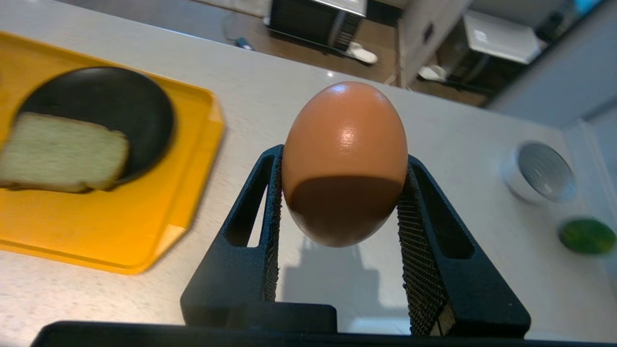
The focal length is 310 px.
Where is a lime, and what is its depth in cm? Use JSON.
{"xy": [586, 236], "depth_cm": 46.2}
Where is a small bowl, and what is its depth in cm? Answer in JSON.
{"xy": [544, 171], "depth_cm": 50.8}
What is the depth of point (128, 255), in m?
0.374
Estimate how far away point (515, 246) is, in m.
0.502
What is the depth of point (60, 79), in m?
0.431
